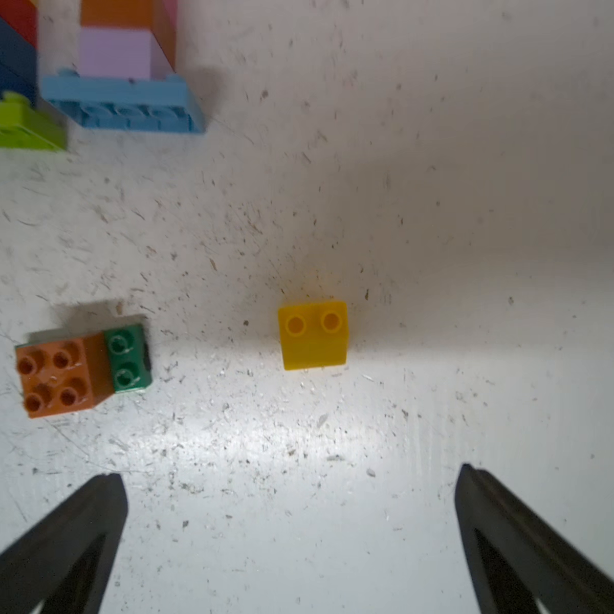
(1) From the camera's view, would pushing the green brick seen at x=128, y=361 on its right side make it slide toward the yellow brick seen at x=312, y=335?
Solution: no
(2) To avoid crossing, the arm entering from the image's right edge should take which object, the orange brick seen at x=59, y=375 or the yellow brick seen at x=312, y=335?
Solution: the yellow brick
